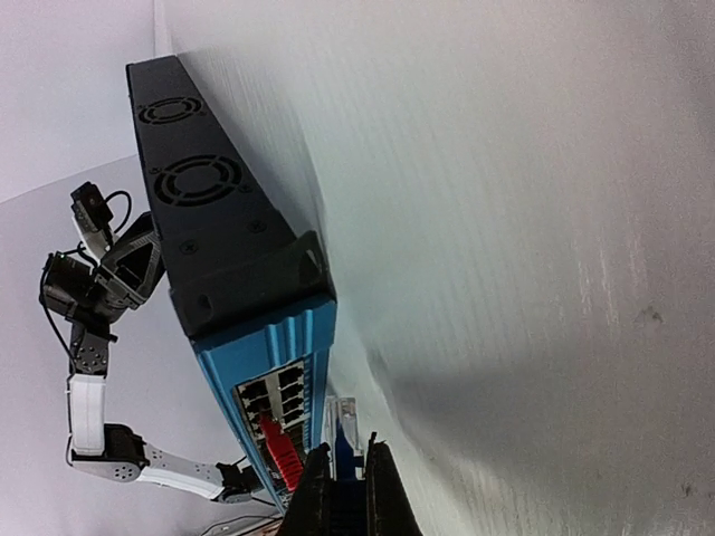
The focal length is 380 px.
(1) Which is closer: the spot at <584, 517>, the spot at <161, 183>?
Solution: The spot at <584, 517>
(2) Estimate the camera's range to the spot at <31, 193>. I need it in centimeters.
Solution: 71.9 centimetres
(3) Report the depth value at the red plug at <279, 448>. I need it in centimeters.
Solution: 13.8 centimetres
